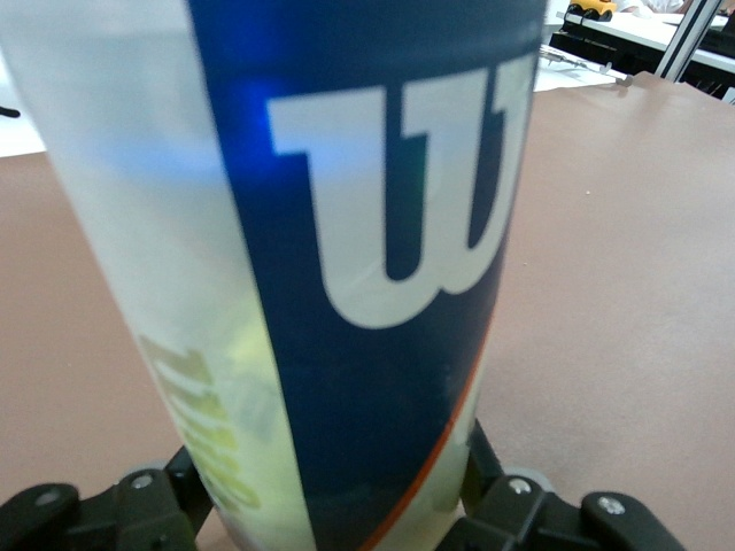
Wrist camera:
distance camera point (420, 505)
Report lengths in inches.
4.3 inches
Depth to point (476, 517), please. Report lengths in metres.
0.092 metres
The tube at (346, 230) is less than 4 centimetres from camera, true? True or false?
False
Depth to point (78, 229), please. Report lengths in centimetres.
31.9 centimetres
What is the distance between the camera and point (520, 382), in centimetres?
26.6 centimetres
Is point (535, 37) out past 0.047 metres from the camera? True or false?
True
